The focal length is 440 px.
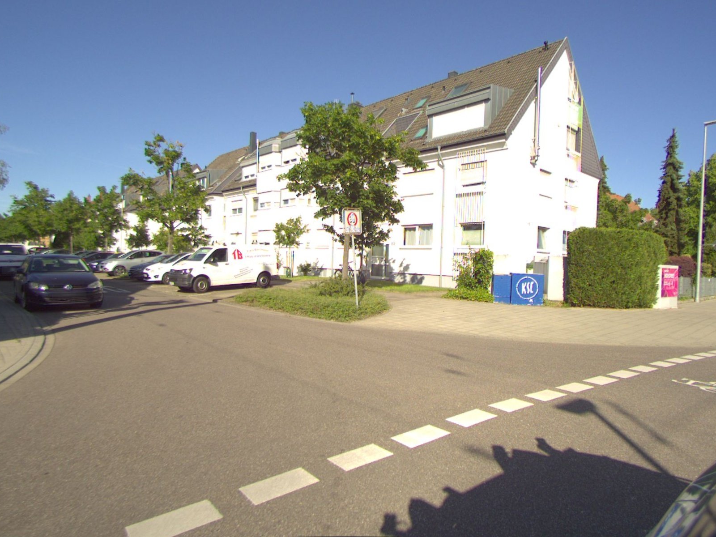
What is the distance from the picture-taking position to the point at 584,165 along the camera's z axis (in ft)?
83.3

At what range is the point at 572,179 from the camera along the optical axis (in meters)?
24.7

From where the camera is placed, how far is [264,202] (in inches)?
1306

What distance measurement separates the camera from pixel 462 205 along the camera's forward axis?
2173 centimetres

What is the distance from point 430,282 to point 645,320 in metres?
11.2

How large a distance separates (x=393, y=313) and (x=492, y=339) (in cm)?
369

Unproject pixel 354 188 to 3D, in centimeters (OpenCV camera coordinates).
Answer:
(-11, -248, 1417)

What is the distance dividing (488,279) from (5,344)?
45.7 ft

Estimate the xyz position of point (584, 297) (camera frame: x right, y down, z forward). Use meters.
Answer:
(7.73, 0.94, 15.37)

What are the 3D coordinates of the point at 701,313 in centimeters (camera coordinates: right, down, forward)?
(1140, 143, 1501)

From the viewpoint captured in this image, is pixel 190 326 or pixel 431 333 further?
pixel 431 333

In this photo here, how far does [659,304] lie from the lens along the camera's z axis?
17152 mm

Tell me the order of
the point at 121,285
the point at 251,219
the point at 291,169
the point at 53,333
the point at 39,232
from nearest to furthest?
the point at 53,333 → the point at 291,169 → the point at 121,285 → the point at 251,219 → the point at 39,232

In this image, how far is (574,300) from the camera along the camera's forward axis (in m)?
15.6

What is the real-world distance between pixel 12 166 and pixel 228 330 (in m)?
32.2

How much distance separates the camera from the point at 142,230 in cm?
4491

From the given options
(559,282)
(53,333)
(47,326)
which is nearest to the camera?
(53,333)

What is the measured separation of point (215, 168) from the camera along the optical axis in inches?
1720

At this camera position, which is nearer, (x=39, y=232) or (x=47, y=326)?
(x=47, y=326)

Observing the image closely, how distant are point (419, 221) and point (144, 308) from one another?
15.2 metres

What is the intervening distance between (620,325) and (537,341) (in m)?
4.03

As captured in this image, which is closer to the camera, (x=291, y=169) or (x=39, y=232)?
(x=291, y=169)

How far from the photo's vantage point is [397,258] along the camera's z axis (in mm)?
24772
